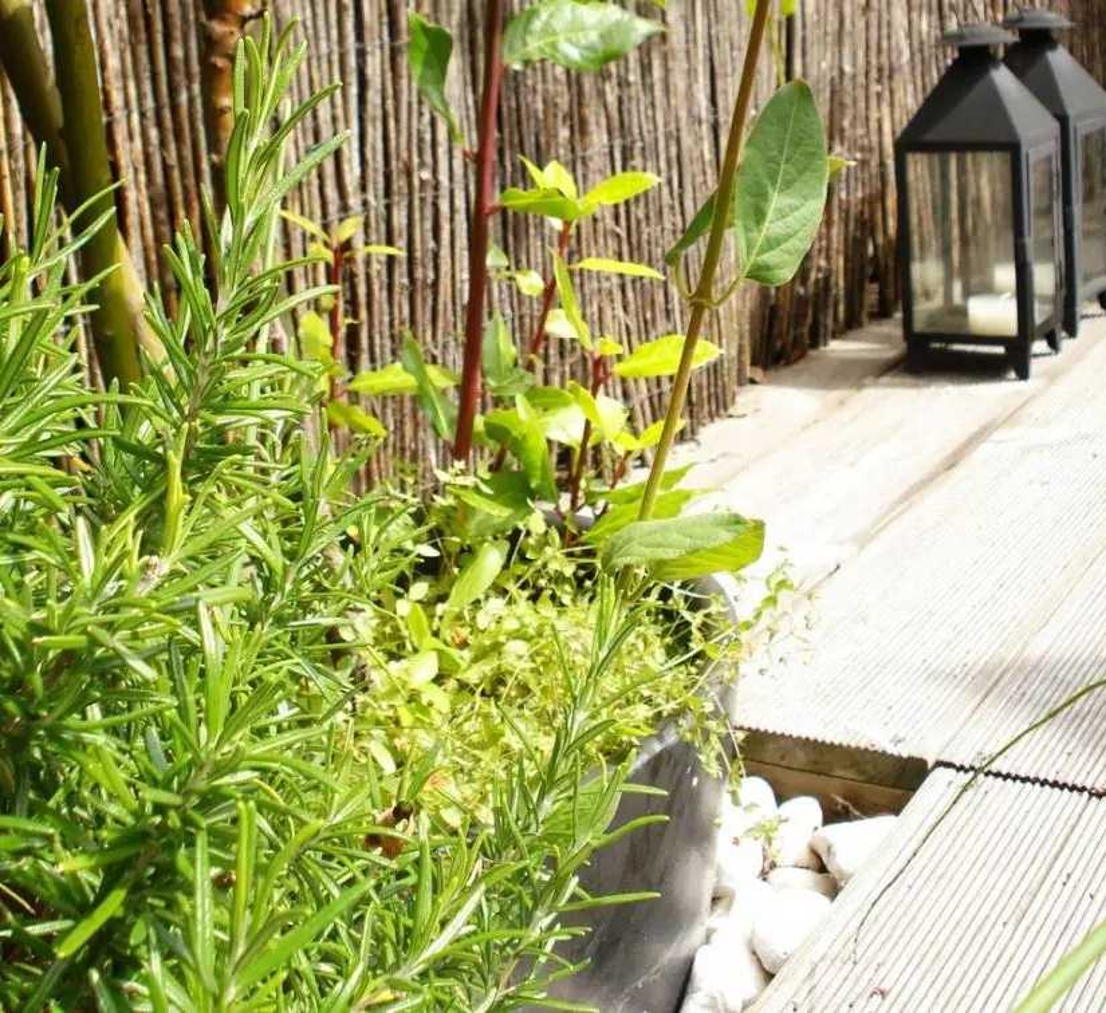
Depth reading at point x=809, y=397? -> About 6.3 feet from the camera.
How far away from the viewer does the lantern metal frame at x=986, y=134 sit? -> Close to 6.4 feet.
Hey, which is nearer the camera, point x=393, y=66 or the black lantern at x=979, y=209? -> It looks like point x=393, y=66 is nearer.
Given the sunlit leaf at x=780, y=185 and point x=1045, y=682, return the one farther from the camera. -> Point x=1045, y=682 is farther.
